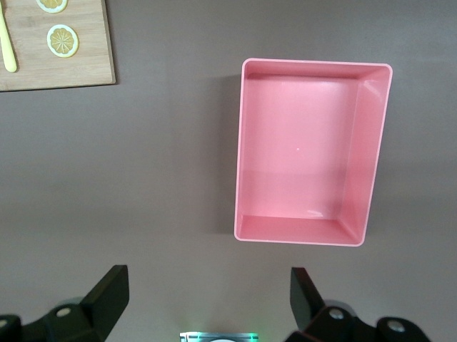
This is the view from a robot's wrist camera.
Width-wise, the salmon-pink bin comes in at 26.1 centimeters.
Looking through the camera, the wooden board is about 54.2 centimeters away.
